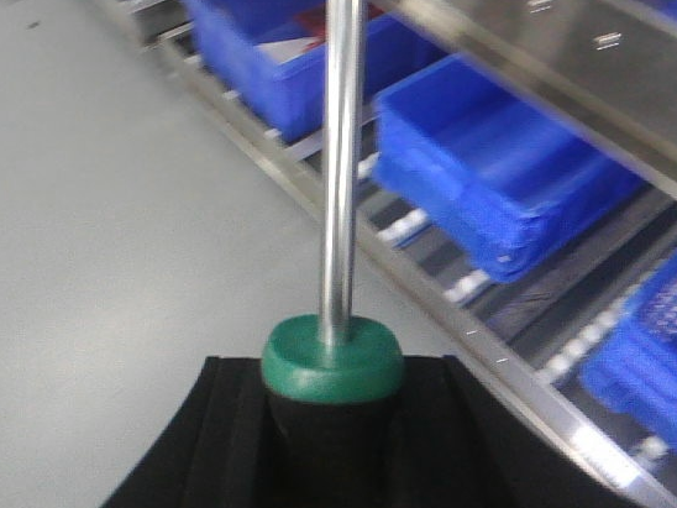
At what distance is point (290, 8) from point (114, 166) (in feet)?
1.826

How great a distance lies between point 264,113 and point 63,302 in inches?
21.18

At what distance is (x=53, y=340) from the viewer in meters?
1.132

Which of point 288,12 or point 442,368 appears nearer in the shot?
point 442,368

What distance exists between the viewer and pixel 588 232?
108.2 cm

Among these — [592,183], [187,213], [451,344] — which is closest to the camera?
[592,183]

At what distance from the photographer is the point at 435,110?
1152 mm

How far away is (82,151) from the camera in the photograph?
1416mm

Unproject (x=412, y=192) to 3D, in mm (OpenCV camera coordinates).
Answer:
(131, -111, 1092)

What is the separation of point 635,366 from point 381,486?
2.502ft

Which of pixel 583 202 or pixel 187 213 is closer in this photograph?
pixel 583 202

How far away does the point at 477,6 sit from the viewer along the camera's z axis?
1.520 ft

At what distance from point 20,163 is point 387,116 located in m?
0.902

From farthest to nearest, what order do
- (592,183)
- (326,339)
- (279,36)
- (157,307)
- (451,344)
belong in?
1. (279,36)
2. (157,307)
3. (451,344)
4. (592,183)
5. (326,339)

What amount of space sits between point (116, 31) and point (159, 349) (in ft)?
3.273

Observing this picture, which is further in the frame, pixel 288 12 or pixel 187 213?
pixel 288 12

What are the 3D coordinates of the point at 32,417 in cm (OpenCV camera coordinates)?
(-52.3, 27.9, 105.7)

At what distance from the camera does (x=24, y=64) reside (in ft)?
5.292

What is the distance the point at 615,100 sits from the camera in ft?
1.333

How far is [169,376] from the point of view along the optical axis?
3.562 ft

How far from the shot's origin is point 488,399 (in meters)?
0.107

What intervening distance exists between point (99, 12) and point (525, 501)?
1.916 m

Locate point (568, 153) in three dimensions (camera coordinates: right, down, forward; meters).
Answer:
(0.450, -0.196, 1.202)
